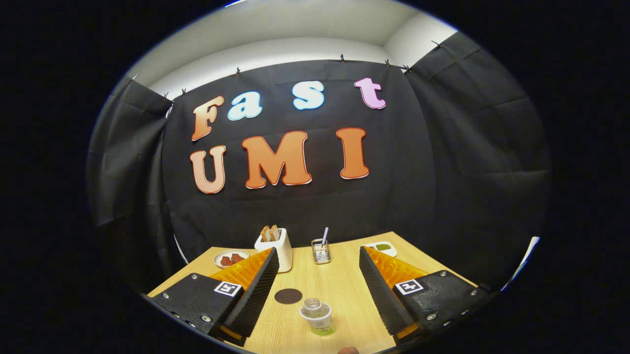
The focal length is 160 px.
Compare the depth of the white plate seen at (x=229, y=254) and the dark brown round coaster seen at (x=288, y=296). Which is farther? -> Probably the white plate.
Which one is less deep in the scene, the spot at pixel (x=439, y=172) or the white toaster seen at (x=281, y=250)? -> That would be the white toaster seen at (x=281, y=250).
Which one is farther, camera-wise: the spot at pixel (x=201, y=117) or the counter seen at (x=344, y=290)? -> That's the spot at pixel (x=201, y=117).
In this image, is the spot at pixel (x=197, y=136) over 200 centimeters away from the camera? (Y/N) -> N
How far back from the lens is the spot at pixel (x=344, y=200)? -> Its depth is about 81.9 centimeters.
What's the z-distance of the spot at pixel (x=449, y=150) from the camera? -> I'd estimate 69.1 centimeters.
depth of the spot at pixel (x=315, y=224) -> The depth is 81.8 centimeters.
